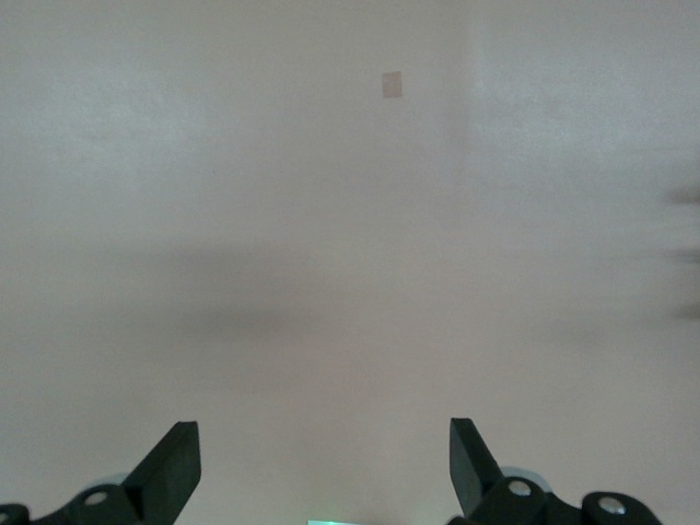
> Please tell me the depth of point x=123, y=154 as seen from the camera. I need it in mm.
Point x=123, y=154 is at a depth of 553 mm.
> Tell me how far it is between point x=431, y=329 and point x=123, y=154. I need it in mm.
The distance from point x=431, y=329 to point x=123, y=154 is 472 mm.
> How far away does point x=527, y=319 sit from the point where this was shot (mm)?
The range from the camera to point x=527, y=319 is 571 mm.
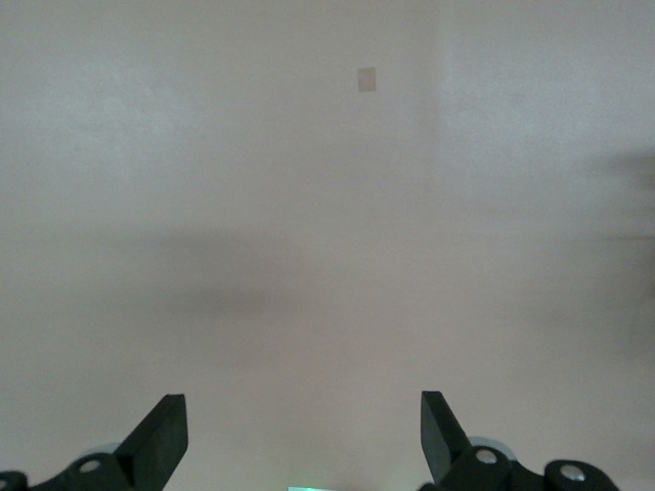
> Please tell me the depth of point x=395, y=422 as seen from the camera. I need it in mm.
Point x=395, y=422 is at a depth of 620 mm.
> Tell me how far it is between point x=430, y=239 and point x=509, y=439. I need it in mm.
The distance from point x=430, y=239 to point x=509, y=439 is 345 mm.
> How far away does point x=34, y=410 sit from the point where this was shot (mm)?
The range from the camera to point x=34, y=410 is 649 mm.
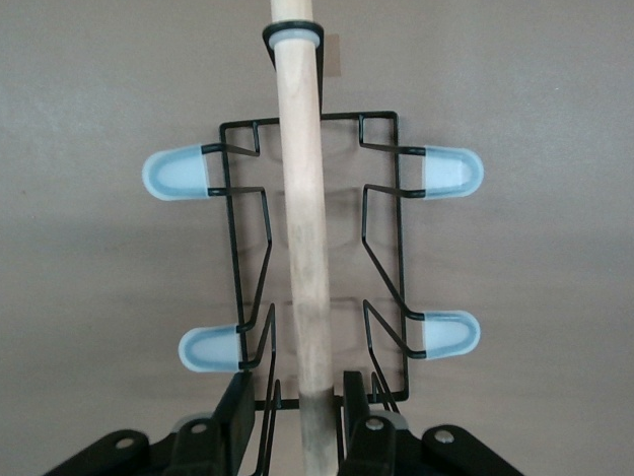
> Please tell me the depth of point x=57, y=63 as seen from the camera. I need it in mm.
Point x=57, y=63 is at a depth of 293 mm.
> Tell me how far it is between point x=216, y=337 and point x=173, y=354. I need it in mm.
The distance from point x=216, y=337 to point x=173, y=354 is 187 mm.
> How far away does point x=48, y=309 sit from the point where this was shot (mm)?
The range from the camera to point x=48, y=309 is 317 mm.
